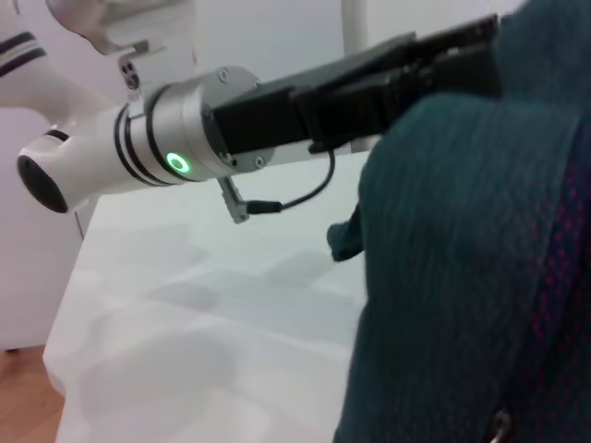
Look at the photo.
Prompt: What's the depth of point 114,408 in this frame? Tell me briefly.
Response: About 34.7 cm.

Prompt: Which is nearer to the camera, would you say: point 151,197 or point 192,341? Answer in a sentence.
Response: Point 192,341 is nearer.

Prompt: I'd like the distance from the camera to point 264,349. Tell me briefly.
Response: About 38.1 cm from the camera.

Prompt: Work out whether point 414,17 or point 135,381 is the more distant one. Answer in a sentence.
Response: I'd go with point 414,17.

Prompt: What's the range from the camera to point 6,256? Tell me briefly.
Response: Approximately 127.8 cm.

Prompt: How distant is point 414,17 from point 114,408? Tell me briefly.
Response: Roughly 79.3 cm.

